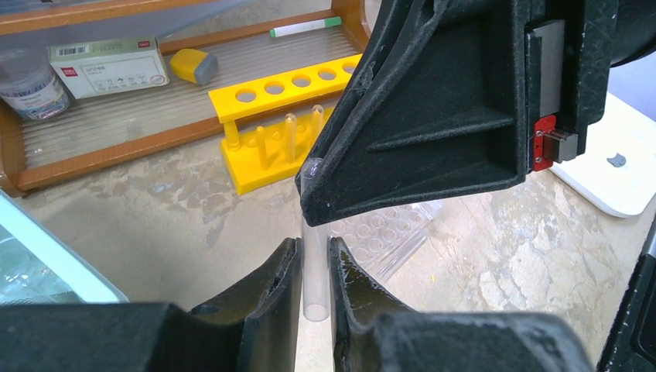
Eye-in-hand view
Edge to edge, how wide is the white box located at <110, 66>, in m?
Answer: Just about 0.060 m.
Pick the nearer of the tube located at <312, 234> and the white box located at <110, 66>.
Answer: The tube is nearer the lens.
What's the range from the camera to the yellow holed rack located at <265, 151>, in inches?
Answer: Somewhere near 14.5 in.
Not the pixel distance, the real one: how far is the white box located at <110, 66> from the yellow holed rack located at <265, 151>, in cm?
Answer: I'd say 21.7 cm.
